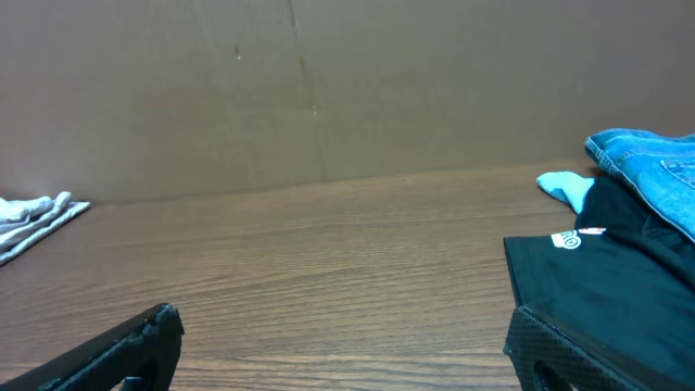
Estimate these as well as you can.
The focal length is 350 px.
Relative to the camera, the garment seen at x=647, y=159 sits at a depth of 0.395 m.
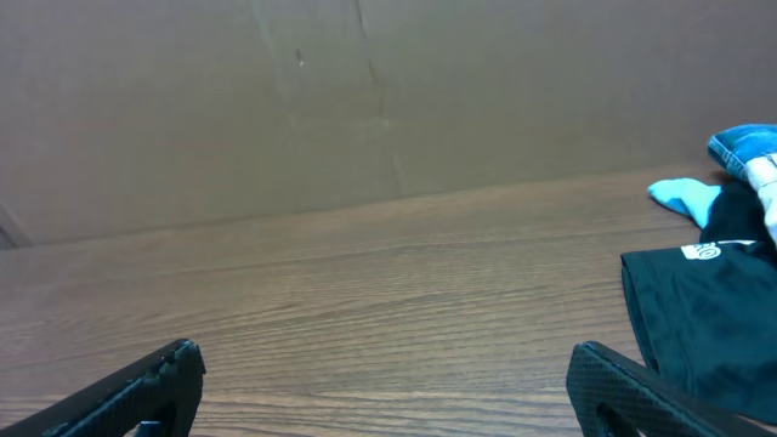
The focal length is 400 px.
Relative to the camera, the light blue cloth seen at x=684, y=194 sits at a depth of 0.441 m.
